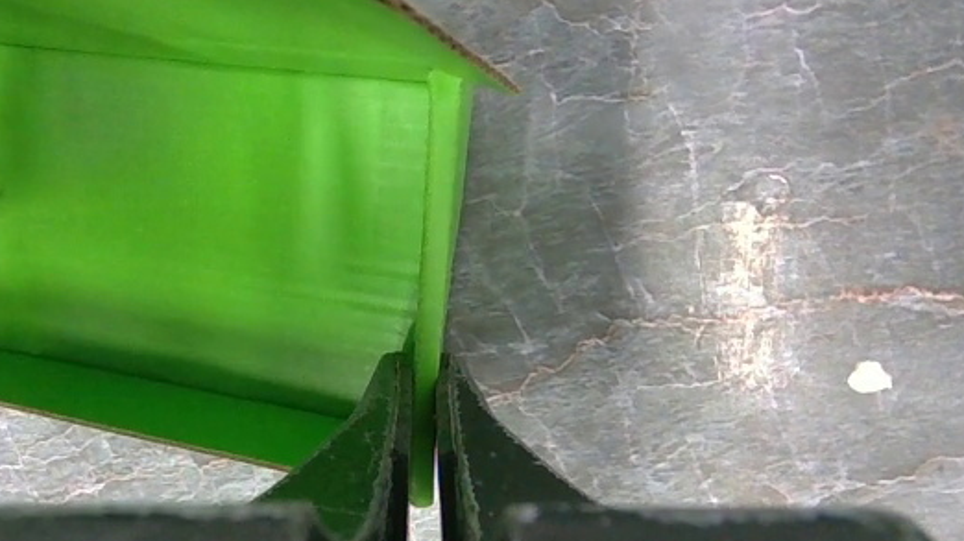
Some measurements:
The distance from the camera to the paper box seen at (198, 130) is 0.16 m.
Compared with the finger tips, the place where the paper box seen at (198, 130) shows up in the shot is higher.
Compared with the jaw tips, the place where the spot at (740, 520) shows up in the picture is lower.
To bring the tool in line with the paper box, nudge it left.
